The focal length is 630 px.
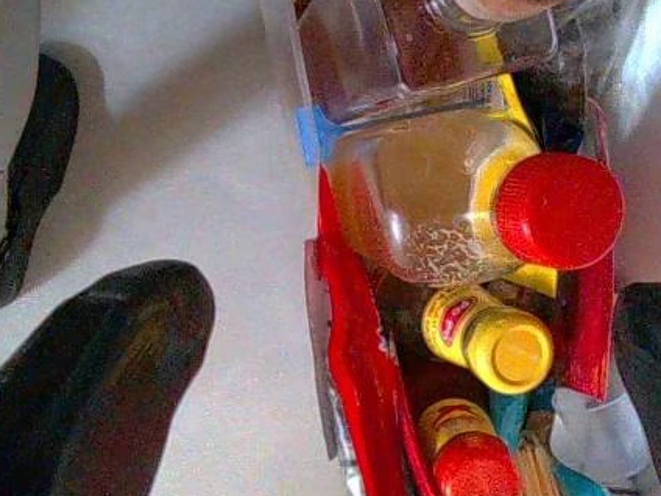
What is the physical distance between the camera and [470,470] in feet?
0.79

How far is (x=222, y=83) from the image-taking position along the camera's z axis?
1.851 feet

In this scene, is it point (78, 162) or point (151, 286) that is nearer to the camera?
point (151, 286)

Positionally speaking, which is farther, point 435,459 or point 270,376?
point 270,376

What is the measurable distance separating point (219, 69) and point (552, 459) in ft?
1.39

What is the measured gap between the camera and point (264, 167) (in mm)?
580

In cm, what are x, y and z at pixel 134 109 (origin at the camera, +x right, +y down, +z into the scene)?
(-16.8, -11.9, 54.9)

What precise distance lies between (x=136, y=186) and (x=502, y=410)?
389 millimetres

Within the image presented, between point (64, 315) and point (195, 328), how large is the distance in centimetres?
2.4

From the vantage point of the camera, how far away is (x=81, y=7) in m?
0.53

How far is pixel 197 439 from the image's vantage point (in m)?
0.58

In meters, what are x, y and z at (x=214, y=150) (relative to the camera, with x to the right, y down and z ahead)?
(-0.103, -0.087, 0.569)

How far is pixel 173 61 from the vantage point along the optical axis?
1.812 feet

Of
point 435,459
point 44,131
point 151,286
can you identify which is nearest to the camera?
point 151,286

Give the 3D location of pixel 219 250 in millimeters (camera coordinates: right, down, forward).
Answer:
(-101, 2, 578)

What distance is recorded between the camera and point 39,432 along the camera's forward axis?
6.1 centimetres

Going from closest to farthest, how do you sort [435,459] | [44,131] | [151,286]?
[151,286] < [435,459] < [44,131]

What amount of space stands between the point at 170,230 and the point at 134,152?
2.92 inches

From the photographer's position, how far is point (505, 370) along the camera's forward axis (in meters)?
0.23

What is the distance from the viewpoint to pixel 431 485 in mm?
248

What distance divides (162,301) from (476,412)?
211 mm

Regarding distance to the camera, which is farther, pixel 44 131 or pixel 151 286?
pixel 44 131

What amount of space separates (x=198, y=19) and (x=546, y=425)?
44.1 centimetres
